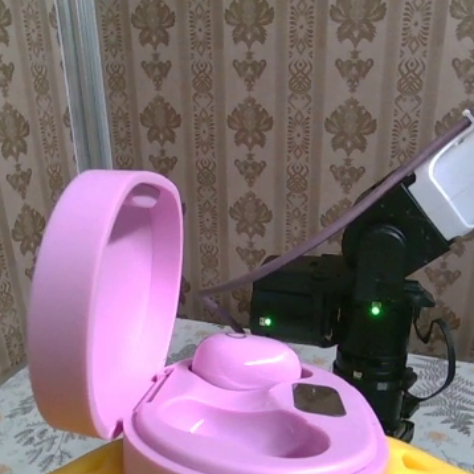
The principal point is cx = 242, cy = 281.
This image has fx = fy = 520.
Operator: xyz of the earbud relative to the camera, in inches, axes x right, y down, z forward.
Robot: (-0.1, 0.6, 3.8)
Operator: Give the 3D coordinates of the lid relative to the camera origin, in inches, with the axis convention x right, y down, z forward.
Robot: (-0.9, -0.1, 3.0)
